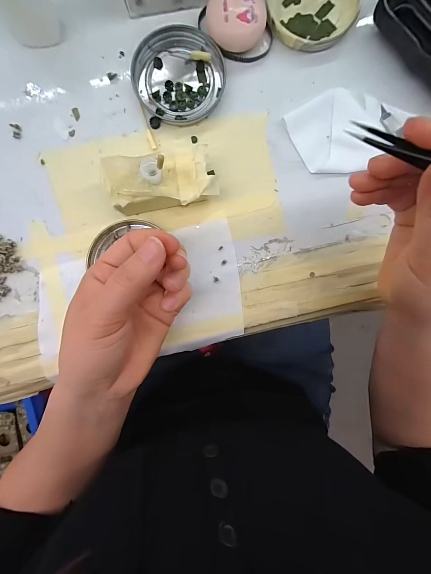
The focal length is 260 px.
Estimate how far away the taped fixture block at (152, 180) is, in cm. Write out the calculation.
Edge pixels: (106, 189), (214, 171)
Actual span ≈ 8.9 cm
Span in pixels = √((214 - 106)² + (189 - 171)²) = 109 px
Distance from the camera = focal length × actual span / span in pixels = 260 × 8.9 / 109 = 21.2 cm
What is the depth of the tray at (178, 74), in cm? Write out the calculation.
Edge pixels: (178, 23), (178, 126)
Actual span ≈ 8.9 cm
Span in pixels = 126 - 23 = 103 px
Distance from the camera = focal length × actual span / span in pixels = 260 × 8.9 / 103 = 22.5 cm
